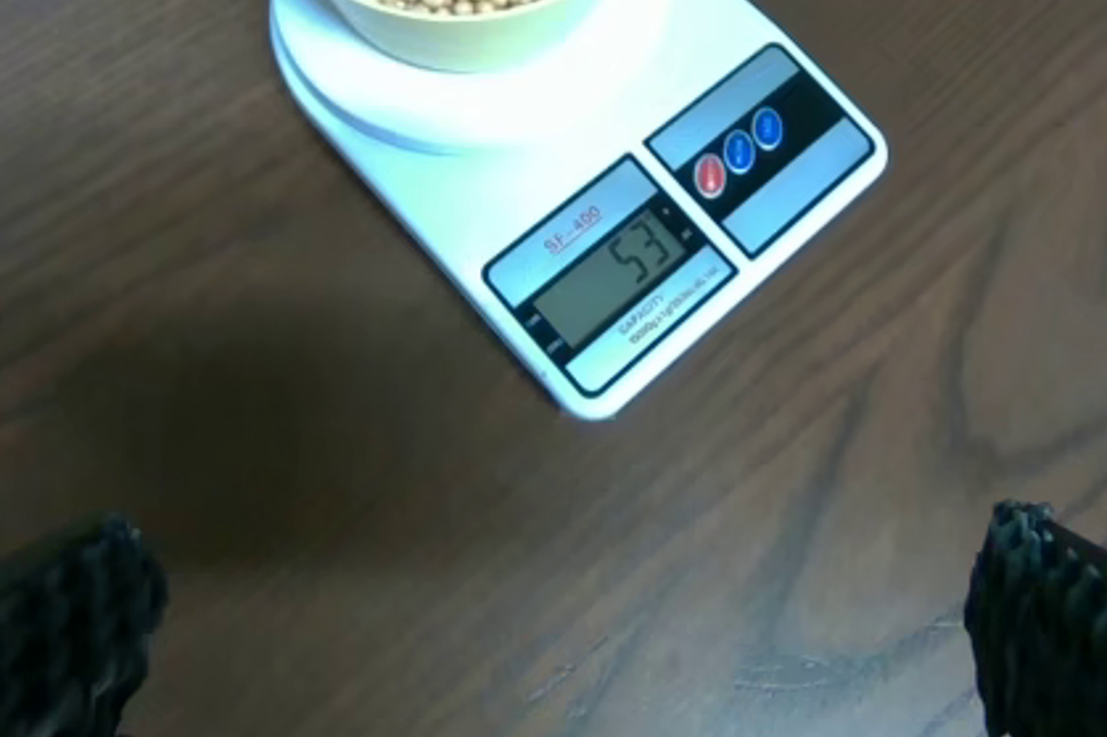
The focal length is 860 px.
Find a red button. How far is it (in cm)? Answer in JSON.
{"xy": [709, 167], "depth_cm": 29.4}
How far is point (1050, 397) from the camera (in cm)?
28.7
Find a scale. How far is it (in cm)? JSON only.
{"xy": [614, 175], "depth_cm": 28.9}
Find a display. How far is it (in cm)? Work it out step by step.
Pixel: (638, 254)
Edge pixels: (553, 325), (667, 231)
Apparent size = √((667 − 553)² + (325 − 231)²) = 148 px
Real size ≈ 5.0 cm
Distance = focal length × real size ÷ apparent size = 860 × 5.0 ÷ 148 = 29.1 cm
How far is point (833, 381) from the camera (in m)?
0.29
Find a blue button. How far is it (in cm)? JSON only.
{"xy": [767, 122], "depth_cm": 30.1}
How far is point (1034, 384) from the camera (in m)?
0.29
